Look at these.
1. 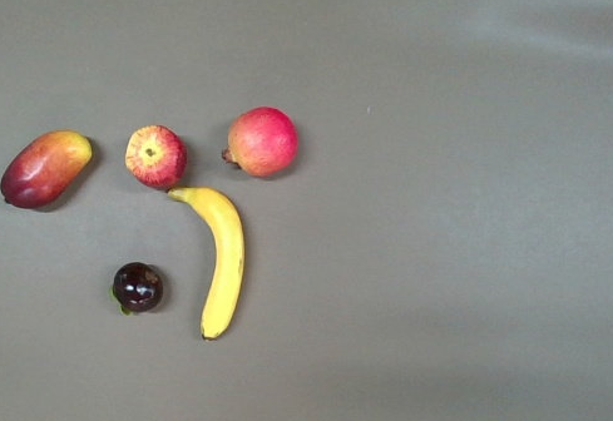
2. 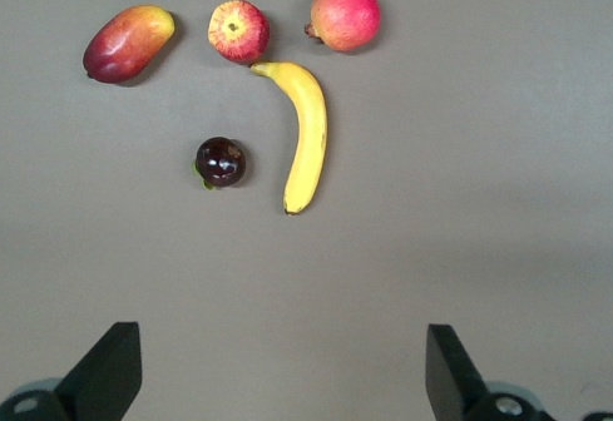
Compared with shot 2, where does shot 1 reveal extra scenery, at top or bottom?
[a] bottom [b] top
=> [b] top
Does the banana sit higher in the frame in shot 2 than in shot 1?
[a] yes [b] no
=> [a] yes
